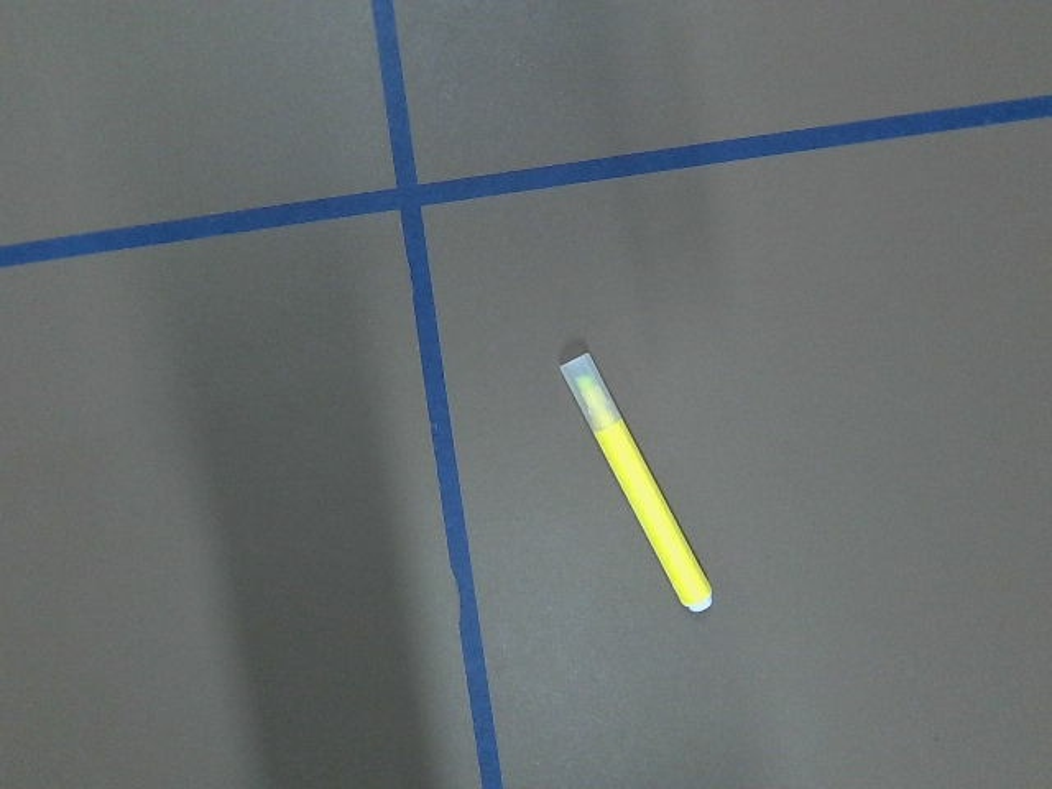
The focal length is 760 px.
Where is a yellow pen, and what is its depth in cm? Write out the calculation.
Location: (618, 447)
Opposite edges: (574, 360), (703, 608)
Apparent size = √((703 - 574)² + (608 - 360)²) = 280 px
Physical size ≈ 13.4 cm
Distance from the camera = focal length · physical size / apparent size = 760 · 13.4 / 280 = 36.4 cm
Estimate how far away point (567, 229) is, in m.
0.362
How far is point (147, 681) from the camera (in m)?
0.376
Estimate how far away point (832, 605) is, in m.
0.373
